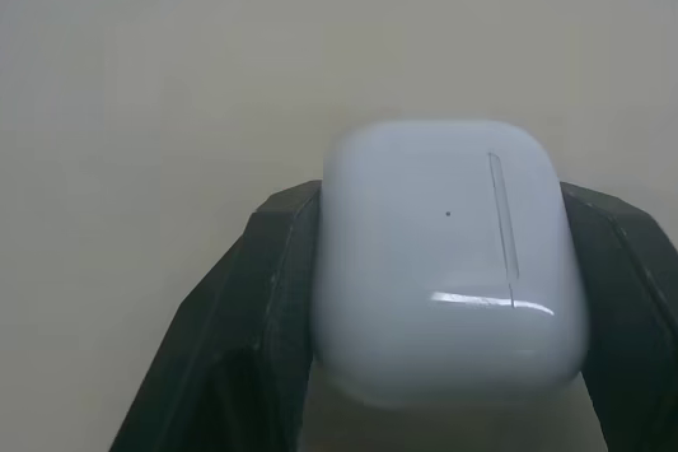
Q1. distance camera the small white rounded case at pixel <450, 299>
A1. 2.8 in

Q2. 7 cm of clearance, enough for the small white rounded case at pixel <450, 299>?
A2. Yep

